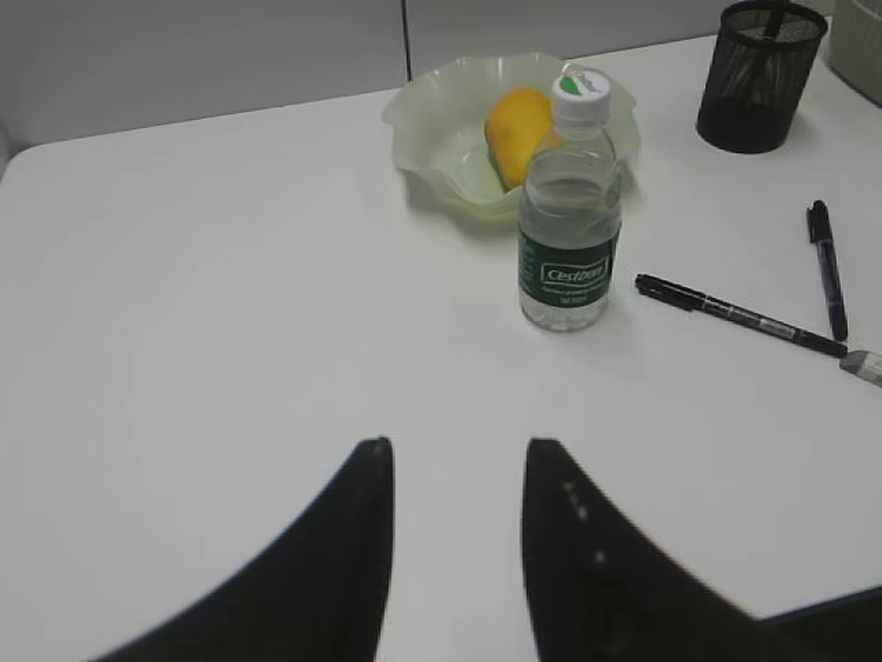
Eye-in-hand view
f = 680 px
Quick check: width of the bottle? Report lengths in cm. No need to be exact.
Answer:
Approximately 6 centimetres.
